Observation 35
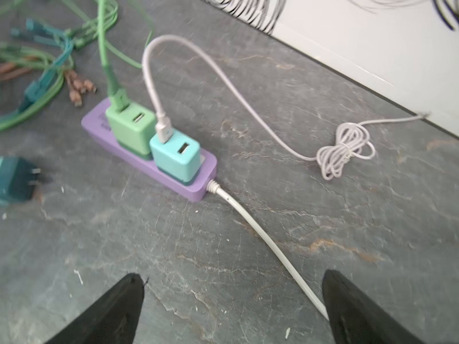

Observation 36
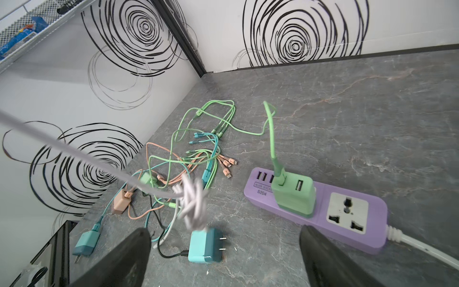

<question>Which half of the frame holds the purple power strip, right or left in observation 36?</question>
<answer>right</answer>
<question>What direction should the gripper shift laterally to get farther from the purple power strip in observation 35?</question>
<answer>right</answer>
